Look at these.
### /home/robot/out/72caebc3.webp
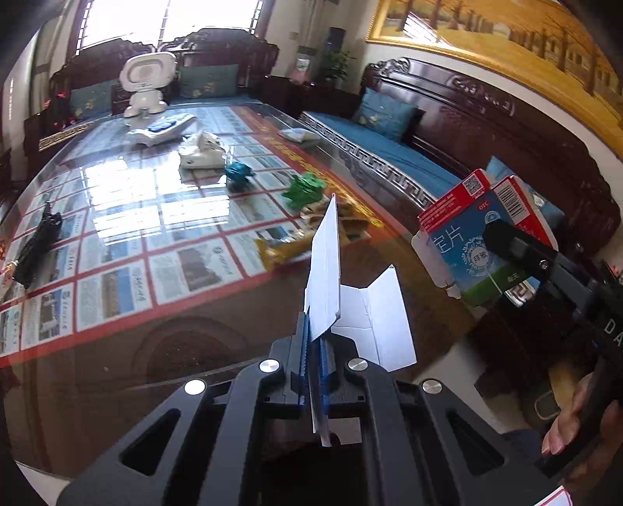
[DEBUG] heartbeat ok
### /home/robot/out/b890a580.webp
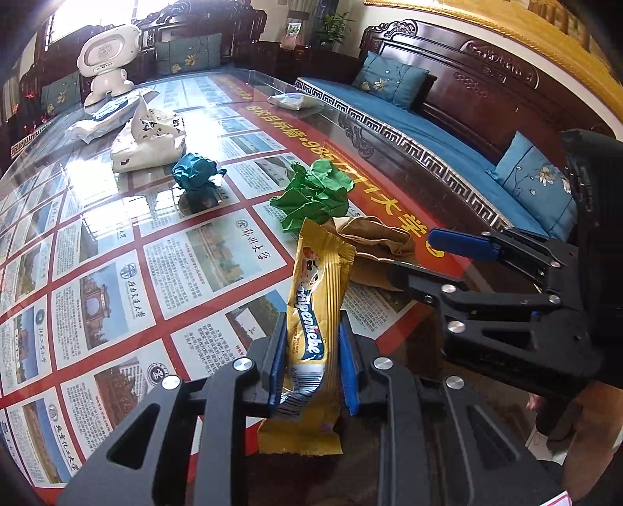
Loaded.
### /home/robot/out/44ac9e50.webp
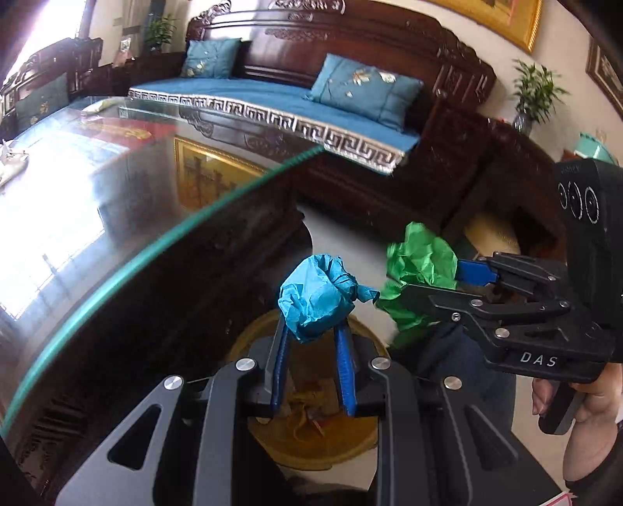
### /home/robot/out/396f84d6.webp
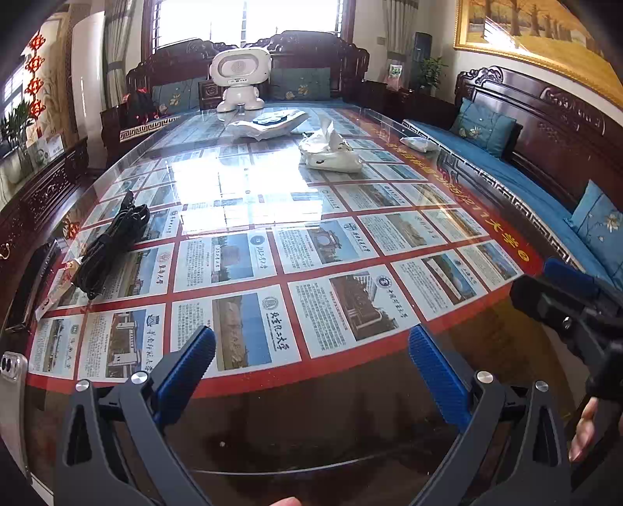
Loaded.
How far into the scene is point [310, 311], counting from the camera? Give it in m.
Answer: 0.188 m
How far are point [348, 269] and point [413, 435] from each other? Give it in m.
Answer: 0.156 m
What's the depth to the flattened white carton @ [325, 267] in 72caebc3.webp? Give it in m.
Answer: 0.112 m
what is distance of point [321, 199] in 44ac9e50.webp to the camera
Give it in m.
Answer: 0.837 m
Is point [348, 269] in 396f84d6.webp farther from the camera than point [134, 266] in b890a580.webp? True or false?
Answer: true
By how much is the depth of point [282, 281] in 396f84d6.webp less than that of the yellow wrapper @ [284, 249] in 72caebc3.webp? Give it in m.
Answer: 0.061 m
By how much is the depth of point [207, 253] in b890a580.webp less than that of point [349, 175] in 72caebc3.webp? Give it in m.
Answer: 0.365 m
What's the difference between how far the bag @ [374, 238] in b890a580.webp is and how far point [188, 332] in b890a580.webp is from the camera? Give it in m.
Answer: 0.037 m
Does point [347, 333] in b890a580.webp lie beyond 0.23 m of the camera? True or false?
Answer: false
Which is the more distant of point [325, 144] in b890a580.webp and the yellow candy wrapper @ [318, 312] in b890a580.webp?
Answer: point [325, 144] in b890a580.webp
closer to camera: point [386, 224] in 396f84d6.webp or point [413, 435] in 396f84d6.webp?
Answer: point [413, 435] in 396f84d6.webp
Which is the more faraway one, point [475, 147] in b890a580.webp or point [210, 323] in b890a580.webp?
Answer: point [475, 147] in b890a580.webp
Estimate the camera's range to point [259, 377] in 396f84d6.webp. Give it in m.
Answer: 0.146 m
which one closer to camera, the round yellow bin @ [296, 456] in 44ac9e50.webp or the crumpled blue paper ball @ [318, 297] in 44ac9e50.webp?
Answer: the crumpled blue paper ball
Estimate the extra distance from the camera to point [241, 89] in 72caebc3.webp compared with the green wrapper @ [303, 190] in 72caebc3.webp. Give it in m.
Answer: 1.337 m
